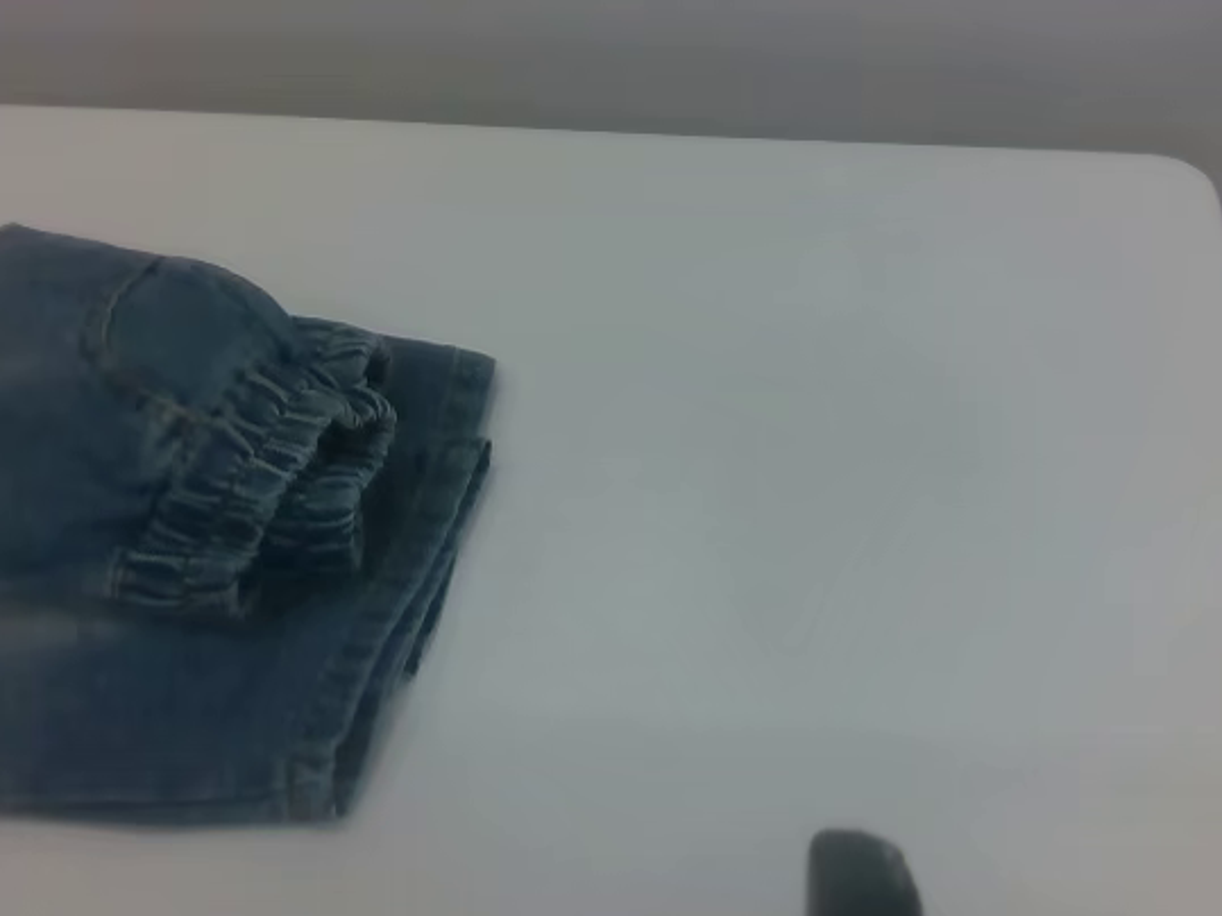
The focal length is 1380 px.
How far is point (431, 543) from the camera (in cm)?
54.0
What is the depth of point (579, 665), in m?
0.53
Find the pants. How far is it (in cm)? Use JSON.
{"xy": [53, 590], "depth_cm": 49.5}
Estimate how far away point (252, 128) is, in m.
0.74
